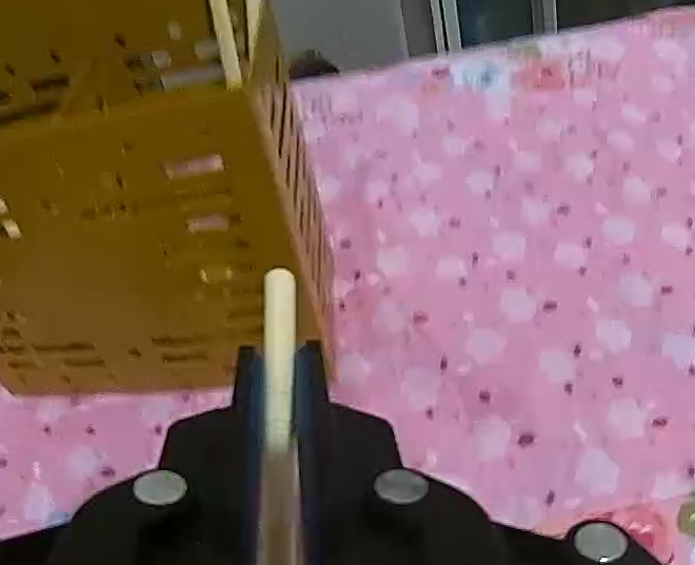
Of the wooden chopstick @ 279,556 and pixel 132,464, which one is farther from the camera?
The farther one is pixel 132,464.
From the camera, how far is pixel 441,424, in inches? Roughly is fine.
It's about 9 inches away.
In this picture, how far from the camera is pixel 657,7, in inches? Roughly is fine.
Roughly 45 inches from the viewpoint.
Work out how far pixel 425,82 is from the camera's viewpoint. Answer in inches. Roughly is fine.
15 inches from the camera.
